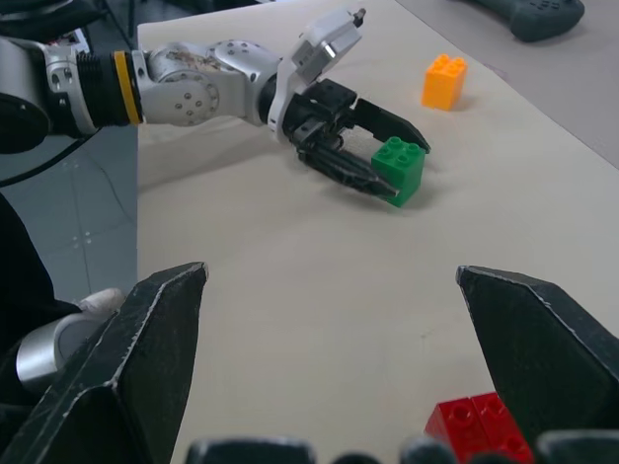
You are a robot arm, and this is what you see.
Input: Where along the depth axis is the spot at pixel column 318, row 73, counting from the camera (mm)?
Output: 294 millimeters
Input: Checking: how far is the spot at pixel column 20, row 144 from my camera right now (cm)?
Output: 28.7 centimeters
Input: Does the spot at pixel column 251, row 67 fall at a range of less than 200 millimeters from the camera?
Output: no
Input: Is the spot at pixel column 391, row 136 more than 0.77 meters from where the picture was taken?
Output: no
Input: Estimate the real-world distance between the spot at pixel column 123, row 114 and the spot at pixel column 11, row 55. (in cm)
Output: 7.9 centimeters
